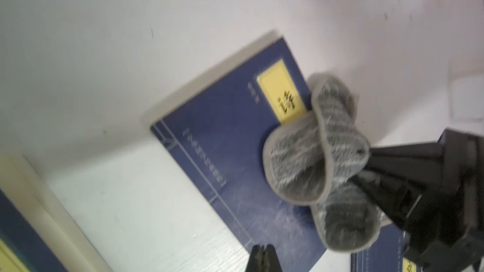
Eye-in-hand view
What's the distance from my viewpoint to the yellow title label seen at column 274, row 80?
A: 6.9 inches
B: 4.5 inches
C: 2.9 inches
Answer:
A
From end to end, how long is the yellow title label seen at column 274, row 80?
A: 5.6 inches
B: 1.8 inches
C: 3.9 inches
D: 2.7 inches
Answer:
B
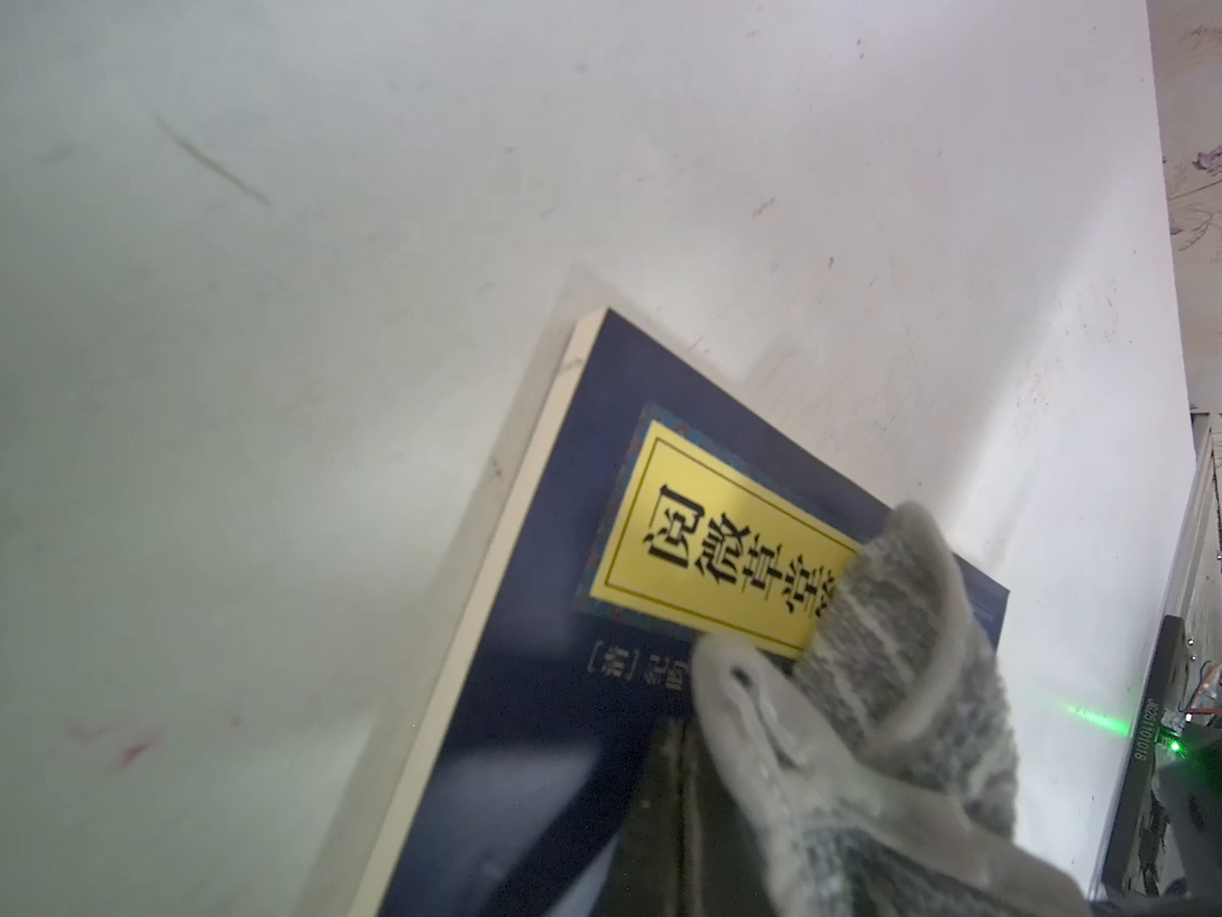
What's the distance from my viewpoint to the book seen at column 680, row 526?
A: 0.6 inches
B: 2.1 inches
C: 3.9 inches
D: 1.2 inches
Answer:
C
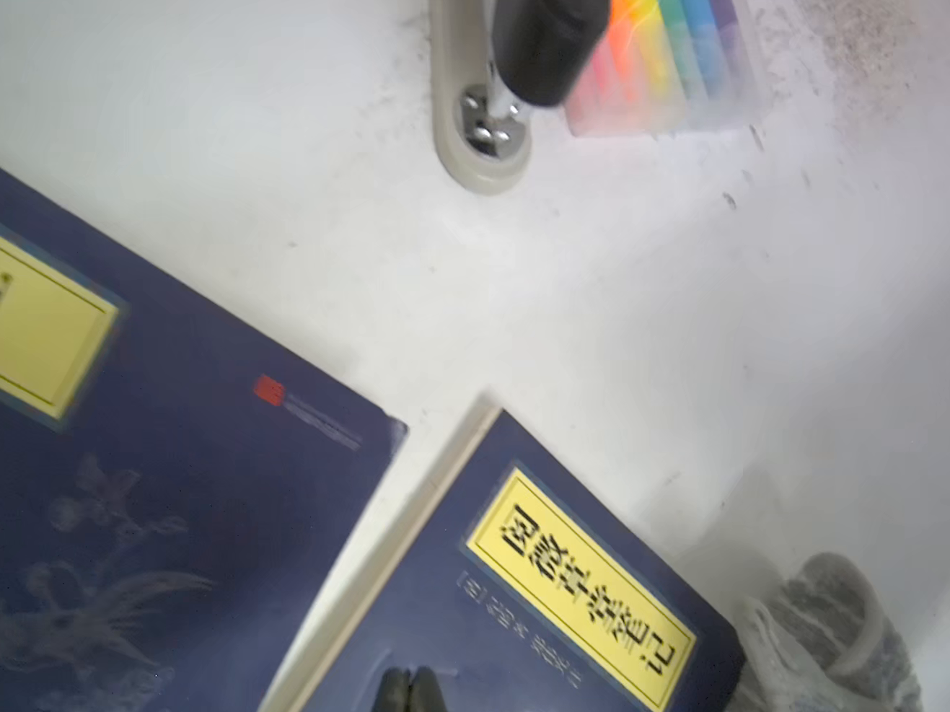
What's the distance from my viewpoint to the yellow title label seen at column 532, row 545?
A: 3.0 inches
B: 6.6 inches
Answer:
B
